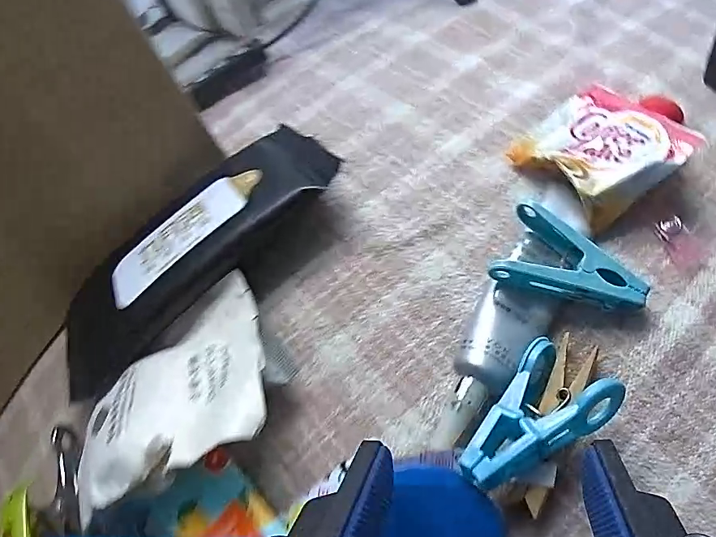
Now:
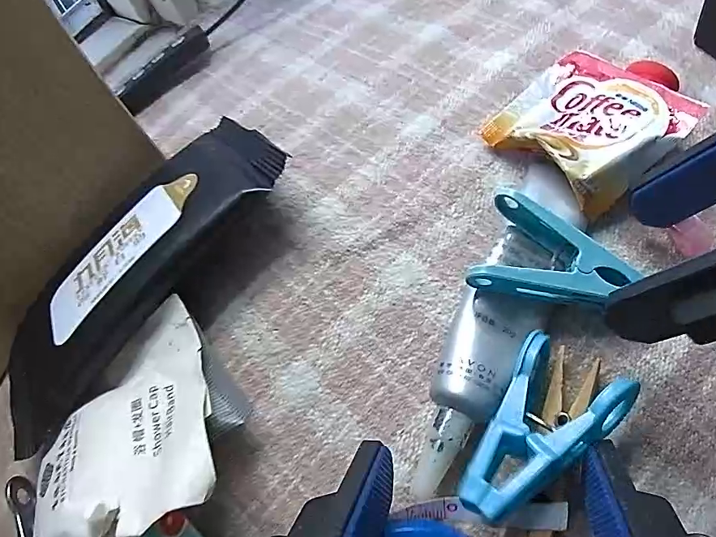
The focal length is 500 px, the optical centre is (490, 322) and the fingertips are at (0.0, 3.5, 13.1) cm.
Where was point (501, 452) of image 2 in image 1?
[498, 431]
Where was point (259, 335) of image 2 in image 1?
[307, 311]
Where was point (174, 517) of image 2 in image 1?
[220, 455]
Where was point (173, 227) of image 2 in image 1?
[237, 214]
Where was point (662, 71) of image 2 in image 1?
[669, 106]
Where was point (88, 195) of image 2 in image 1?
[151, 180]
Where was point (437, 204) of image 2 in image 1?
[467, 211]
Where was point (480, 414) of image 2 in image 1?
[495, 385]
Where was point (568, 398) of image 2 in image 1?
[568, 378]
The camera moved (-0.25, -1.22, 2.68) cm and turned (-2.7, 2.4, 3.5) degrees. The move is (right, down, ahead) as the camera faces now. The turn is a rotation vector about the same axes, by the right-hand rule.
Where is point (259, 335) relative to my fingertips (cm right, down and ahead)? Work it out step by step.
In image 1: (307, 311)
Lens distortion: large, but it has little effect on this depth
Corrected for the turn = (307, 311) rotated by (2.7, -2.4, -3.5) degrees = (281, 299)
Parallax in y = 299 - 335 = -36 px
Pixels from centre = 299 - 322 = -23 px
Depth = (focal length * move down - pixels from centre * move ahead) / parallax = (500 * (-1.22) - (-23) * 2.68) / (-36) = (-610 - (-61.64)) / (-36) = -548.36 / (-36) = 15.2 cm
Right of the camera ~ -7.6 cm
Down from the camera ~ 0.4 cm
Offset = (right, down, depth) - fingertips = (-7.6, 0.4, 15.2) - (0.0, 3.5, 13.1) = (-7.6, -3.1, 2.1) cm
Between the fingers? no
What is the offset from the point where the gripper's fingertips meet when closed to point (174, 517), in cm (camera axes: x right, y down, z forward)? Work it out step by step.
In image 1: (220, 455)
Lens distortion: too large to triangulate
Depth by eye ~ 11.1 cm
Right of the camera ~ -8.8 cm
Down from the camera ~ 5.4 cm
Offset = (right, down, depth) - fingertips = (-8.8, 5.4, 11.1) - (0.0, 3.5, 13.1) = (-8.8, 1.9, -2.0) cm
Between the fingers? no
